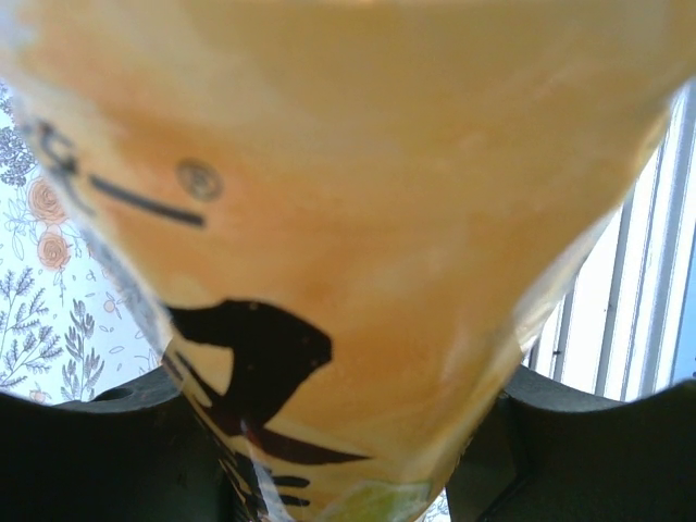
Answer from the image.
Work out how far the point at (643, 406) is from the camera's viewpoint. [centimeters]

It's roughly 4.1 cm from the lens.

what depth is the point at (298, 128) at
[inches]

Somewhere near 2.0 in.

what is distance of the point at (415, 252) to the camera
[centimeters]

Depth: 5.5 cm.

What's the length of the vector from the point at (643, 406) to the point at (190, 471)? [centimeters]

The distance is about 6.9 cm.

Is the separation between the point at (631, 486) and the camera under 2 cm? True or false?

False.

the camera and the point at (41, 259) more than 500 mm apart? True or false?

False.

